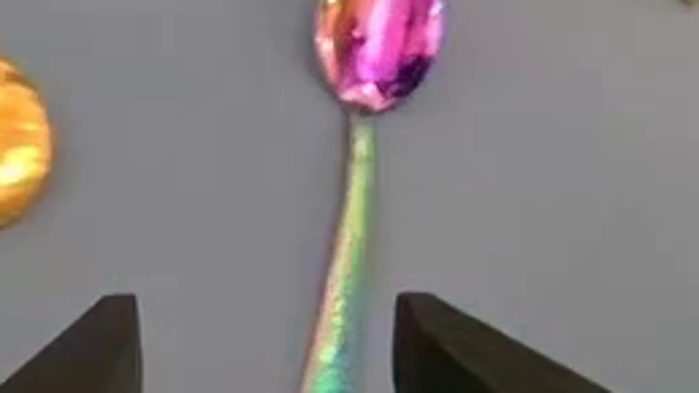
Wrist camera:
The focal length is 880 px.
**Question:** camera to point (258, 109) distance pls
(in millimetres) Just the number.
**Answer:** 281

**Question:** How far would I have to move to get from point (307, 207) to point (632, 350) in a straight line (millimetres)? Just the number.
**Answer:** 106

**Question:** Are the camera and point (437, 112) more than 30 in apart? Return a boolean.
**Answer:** False

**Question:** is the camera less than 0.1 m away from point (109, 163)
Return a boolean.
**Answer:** False

